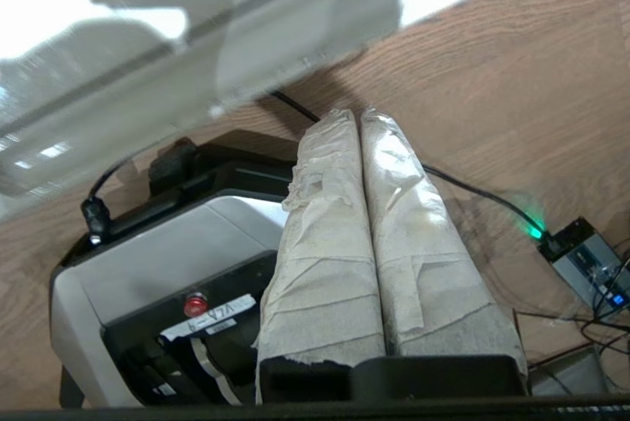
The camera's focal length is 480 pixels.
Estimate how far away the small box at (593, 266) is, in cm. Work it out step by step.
Real size ≈ 10.2 cm
Edge pixels: (570, 287), (613, 250)
Size in the image = √((613 - 570)² + (287 - 250)²) = 57 px
Distance = focal length × real size / size in the image = 480 × 10.2 / 57 = 85.9 cm
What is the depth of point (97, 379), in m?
0.622
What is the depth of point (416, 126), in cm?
77.5
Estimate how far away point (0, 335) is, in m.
0.909
